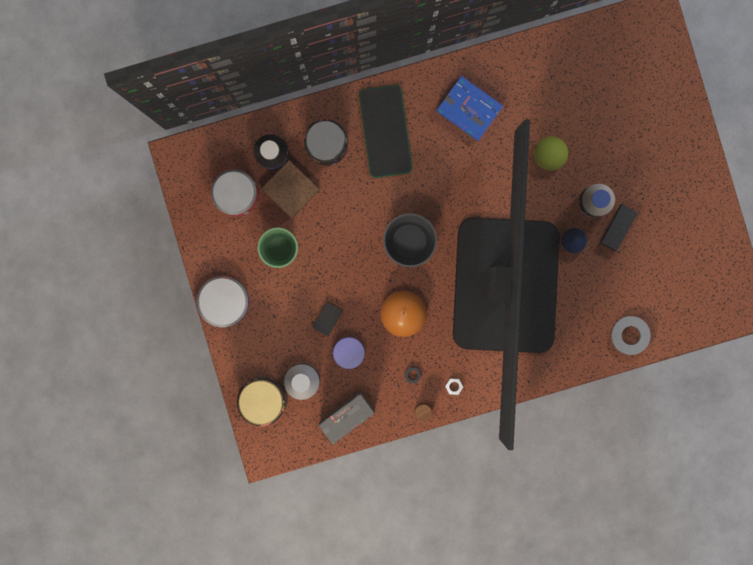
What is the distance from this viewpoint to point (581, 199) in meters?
4.396

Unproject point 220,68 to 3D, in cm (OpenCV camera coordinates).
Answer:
(-25.4, -34.8, 435.5)

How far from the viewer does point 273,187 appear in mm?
4430

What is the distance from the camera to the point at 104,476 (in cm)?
523.5

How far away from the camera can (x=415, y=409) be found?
4399 mm

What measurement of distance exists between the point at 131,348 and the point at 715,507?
1.183m

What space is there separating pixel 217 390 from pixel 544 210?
3.362 feet

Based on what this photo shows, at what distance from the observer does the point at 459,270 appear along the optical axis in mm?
4457

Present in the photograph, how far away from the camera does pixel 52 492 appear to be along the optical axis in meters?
5.235

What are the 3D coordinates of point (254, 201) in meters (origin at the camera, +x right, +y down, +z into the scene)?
(-0.199, -0.132, 4.381)

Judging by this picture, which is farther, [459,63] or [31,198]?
[31,198]

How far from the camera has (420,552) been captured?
17.174 ft

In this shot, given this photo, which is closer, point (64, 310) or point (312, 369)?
point (312, 369)

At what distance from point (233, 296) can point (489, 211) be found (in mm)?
449

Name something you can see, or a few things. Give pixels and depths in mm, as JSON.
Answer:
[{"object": "box", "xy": [290, 189], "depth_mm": 4430}]

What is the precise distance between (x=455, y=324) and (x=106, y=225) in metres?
1.037

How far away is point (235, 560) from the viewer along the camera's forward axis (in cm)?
523.5
